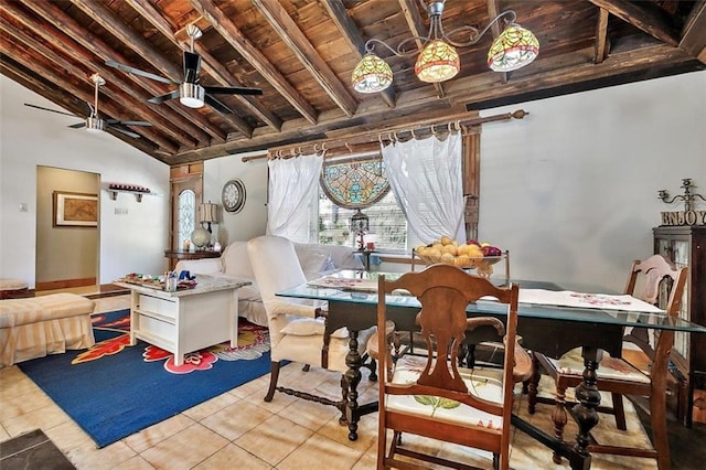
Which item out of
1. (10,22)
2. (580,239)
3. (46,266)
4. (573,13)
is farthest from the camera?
(46,266)

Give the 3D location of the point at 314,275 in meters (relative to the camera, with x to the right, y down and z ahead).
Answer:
(-0.45, 0.48, 3.68)

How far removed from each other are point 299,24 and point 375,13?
0.75 m

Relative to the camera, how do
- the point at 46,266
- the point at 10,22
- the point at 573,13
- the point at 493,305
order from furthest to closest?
1. the point at 46,266
2. the point at 10,22
3. the point at 573,13
4. the point at 493,305

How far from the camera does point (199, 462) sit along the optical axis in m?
1.55

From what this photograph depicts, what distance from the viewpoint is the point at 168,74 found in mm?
3729

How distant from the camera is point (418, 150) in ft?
11.7

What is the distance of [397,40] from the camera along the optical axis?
2.87 meters

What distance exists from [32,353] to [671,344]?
4461mm

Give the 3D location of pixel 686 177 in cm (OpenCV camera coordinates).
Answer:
(273, -47, 254)

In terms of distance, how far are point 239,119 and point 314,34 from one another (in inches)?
83.6

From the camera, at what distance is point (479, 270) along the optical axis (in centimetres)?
186

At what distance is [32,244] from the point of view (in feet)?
15.8

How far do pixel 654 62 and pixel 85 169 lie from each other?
24.8 ft

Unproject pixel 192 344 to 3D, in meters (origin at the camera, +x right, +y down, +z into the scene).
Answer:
(-1.43, 0.98, 2.77)

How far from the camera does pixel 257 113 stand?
417 centimetres

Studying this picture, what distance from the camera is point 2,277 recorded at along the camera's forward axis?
4.52 metres

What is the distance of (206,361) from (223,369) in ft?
0.84

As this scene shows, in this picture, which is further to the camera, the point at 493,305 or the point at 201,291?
the point at 201,291

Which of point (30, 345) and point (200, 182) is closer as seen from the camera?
point (30, 345)

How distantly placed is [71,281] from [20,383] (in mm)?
4967

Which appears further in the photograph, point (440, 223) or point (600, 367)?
point (440, 223)

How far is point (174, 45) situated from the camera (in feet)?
11.6
